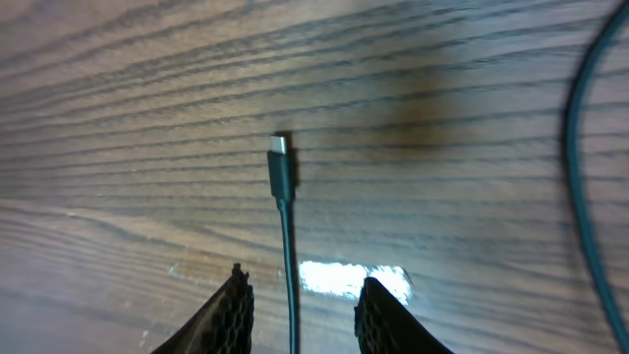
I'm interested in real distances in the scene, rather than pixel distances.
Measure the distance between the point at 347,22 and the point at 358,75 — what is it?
19 millimetres

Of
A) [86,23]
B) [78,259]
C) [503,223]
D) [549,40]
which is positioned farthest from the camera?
[78,259]

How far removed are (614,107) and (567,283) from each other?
2.66 inches

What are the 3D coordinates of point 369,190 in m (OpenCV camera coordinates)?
(0.024, 0.006, 0.133)

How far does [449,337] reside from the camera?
14.5cm

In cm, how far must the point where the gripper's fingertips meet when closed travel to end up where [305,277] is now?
6.3

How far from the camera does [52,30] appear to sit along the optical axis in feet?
0.495

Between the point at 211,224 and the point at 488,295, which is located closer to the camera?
the point at 488,295

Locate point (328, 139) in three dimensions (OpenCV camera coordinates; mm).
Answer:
(7, -15, 131)

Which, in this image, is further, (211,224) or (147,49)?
(211,224)

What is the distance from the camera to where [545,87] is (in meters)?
0.106

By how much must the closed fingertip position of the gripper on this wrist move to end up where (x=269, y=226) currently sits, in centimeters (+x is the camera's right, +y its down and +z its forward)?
(-2.0, -1.0, 5.7)

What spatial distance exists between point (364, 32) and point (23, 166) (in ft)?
0.676

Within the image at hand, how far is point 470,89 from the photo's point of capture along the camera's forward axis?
11.2 centimetres

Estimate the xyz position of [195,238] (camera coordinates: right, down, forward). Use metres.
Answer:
(-0.061, 0.033, 0.167)

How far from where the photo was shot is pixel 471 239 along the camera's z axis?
0.421 feet

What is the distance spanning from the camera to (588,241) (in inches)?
4.55

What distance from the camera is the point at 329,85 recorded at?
0.408ft

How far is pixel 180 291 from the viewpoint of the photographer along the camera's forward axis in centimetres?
18.2

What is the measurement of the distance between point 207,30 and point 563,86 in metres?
0.132

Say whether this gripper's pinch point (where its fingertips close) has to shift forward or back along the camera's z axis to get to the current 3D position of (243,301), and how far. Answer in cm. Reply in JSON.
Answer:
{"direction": "back", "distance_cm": 1.7}

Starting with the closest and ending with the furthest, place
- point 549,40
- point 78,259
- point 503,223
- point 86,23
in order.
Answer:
point 549,40 → point 503,223 → point 86,23 → point 78,259

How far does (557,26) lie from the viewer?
3.93 inches

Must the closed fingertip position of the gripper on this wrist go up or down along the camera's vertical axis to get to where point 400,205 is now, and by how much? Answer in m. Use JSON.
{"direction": "up", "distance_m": 0.023}

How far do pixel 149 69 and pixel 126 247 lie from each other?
10.3 centimetres

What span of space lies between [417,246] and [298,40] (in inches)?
3.81

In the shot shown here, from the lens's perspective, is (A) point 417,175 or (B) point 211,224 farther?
(B) point 211,224
